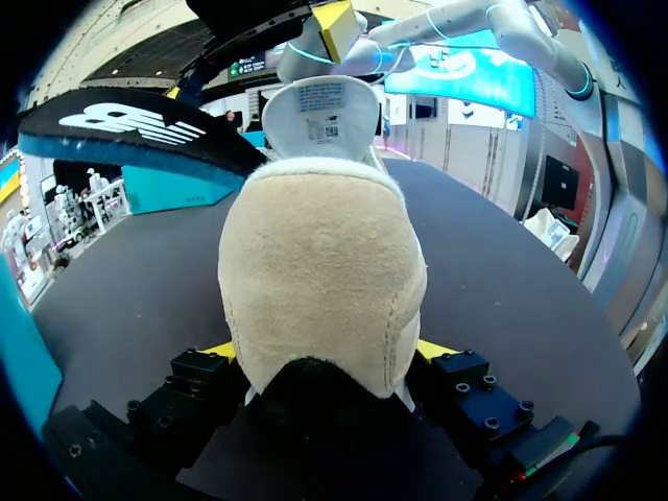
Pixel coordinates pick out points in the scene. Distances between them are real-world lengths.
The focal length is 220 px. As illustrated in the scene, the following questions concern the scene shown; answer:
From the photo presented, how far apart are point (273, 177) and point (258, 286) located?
0.033 meters

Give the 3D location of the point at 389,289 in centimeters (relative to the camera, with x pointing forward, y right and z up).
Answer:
(6.3, 1.7, -1.0)

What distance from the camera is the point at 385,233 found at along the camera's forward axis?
6.3 centimetres

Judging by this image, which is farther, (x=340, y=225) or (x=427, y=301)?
(x=427, y=301)

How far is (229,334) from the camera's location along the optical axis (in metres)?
0.146

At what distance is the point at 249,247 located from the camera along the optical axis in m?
0.063

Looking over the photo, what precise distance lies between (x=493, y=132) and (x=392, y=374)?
4110 millimetres

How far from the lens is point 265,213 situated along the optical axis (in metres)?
0.062

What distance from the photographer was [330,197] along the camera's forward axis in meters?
0.061

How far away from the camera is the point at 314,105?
0.112 meters

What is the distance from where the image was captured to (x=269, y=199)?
62 mm

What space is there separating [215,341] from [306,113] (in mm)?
168

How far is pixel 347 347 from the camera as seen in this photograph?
2.43 inches

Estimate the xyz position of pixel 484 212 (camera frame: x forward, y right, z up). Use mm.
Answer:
(370, 315, 89)

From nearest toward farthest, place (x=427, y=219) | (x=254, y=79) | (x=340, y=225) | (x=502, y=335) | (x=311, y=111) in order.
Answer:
(x=340, y=225)
(x=311, y=111)
(x=502, y=335)
(x=427, y=219)
(x=254, y=79)

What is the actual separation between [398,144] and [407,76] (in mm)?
5148

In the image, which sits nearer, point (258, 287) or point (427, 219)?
point (258, 287)

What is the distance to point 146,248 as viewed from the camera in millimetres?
256

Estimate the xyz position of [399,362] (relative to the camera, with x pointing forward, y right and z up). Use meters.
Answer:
(0.066, 0.023, -0.036)

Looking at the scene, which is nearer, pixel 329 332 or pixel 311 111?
pixel 329 332

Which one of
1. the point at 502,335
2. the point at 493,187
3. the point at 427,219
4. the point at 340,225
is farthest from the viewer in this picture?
the point at 493,187

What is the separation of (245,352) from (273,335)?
1.5cm

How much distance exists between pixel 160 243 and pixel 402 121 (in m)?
6.548
